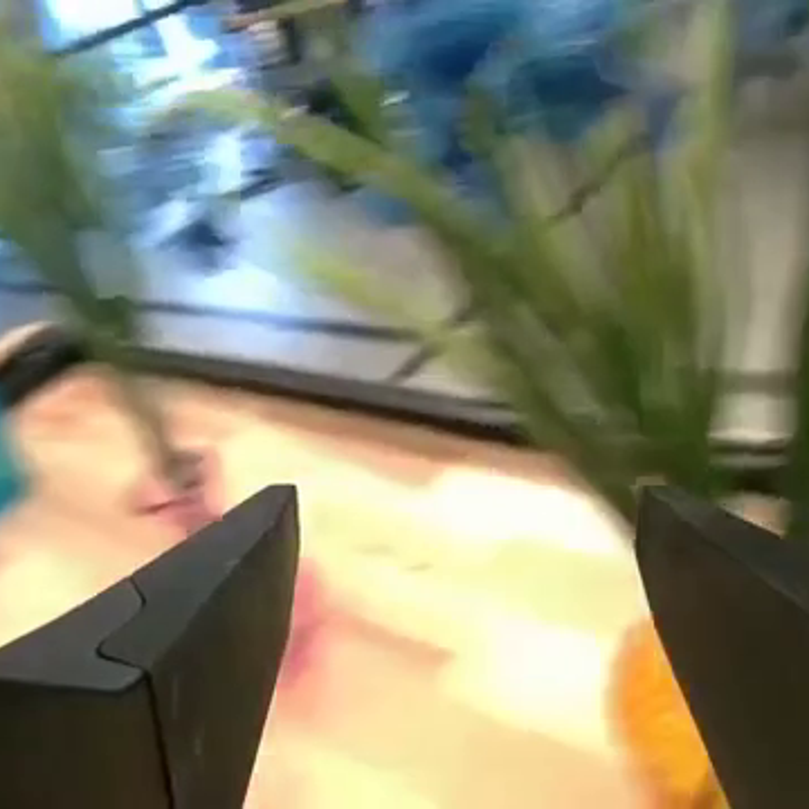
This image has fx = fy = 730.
To be in line with the yellow vase, the fingertips should slide 5.1 cm right.
The forward distance from the fingertips along the gripper's pointing direction to the yellow vase is 5.2 cm.
Seen from the hand camera, aiming at the yellow vase calls for a shift down.
